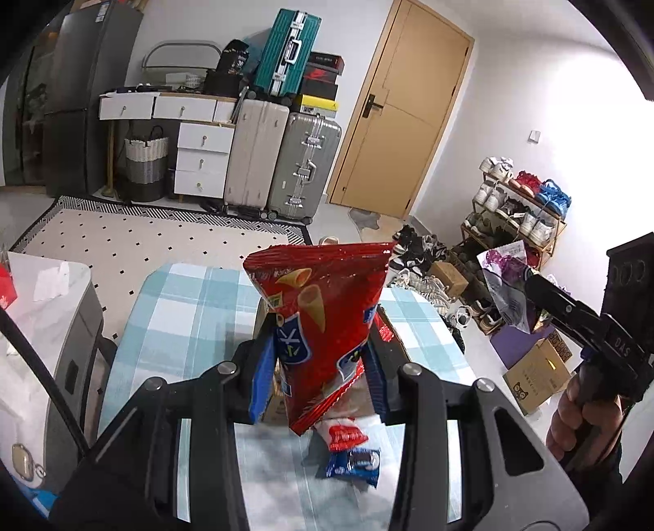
**Question:** Of the spot at (119, 271) and the red chip bag located at (323, 311), which lies nearer to the camera?
**Answer:** red chip bag located at (323, 311)

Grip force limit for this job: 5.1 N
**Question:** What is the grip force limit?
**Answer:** 5.1 N

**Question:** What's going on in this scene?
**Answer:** A gripper is holding a shiny snack bag above a table with a checked cloth, where smaller packets also lie. Behind it is a room with suitcases, a white desk, a closed door and a rack of shoes. A hand is visible at the right, near a black device.

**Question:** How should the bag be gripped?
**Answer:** Squeeze it gently so the thin packaging doesn't burst and the contents aren't crushed.

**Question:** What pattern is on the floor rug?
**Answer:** It has small dark dots on a pale background, with a dark patterned border.

